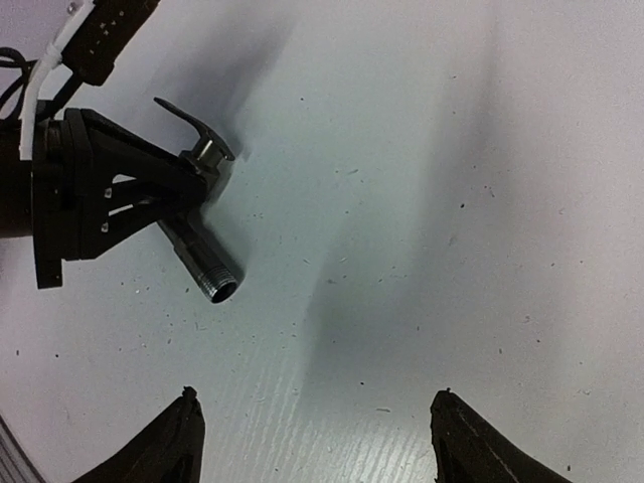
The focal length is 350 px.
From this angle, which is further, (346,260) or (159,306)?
(159,306)

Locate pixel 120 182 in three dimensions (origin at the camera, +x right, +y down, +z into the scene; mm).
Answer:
(-121, -37, 190)

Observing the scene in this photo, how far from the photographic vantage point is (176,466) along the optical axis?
0.233 ft

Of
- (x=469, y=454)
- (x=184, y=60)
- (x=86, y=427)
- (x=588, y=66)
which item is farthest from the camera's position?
(x=184, y=60)

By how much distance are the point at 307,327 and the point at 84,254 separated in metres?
0.128

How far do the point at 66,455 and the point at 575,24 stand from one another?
55.4 cm

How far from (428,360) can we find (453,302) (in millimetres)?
31

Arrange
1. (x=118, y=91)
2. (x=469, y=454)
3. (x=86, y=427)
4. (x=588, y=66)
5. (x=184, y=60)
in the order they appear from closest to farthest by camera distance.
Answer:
(x=469, y=454) → (x=588, y=66) → (x=86, y=427) → (x=184, y=60) → (x=118, y=91)

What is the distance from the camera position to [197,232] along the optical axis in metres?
0.214

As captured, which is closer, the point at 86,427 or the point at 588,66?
the point at 588,66

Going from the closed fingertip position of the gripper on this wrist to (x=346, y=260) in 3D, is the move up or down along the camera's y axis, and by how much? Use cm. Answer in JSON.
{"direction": "up", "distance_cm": 4.2}

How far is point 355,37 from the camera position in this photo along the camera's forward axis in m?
0.218

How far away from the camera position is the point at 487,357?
149mm

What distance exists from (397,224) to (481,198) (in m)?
0.047

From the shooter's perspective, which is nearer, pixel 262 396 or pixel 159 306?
pixel 262 396

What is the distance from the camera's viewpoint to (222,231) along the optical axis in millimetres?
214

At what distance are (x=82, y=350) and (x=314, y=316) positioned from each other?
0.693ft

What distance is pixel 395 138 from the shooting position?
19.0 centimetres

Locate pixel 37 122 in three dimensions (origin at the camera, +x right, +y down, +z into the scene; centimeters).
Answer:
(-14.2, -6.2, 13.1)

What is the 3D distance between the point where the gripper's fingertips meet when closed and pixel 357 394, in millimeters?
79

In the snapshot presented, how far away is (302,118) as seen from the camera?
21.5 cm

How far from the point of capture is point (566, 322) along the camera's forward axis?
5.45 inches

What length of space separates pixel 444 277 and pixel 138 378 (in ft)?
0.693

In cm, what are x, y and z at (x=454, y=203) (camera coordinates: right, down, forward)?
(7.3, -2.0, 17.1)

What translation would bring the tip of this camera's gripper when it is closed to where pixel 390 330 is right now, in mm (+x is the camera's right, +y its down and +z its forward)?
(36, -7, 74)

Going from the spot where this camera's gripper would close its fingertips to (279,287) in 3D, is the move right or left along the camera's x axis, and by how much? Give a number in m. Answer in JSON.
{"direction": "left", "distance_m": 0.022}

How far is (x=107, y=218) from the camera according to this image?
0.529ft
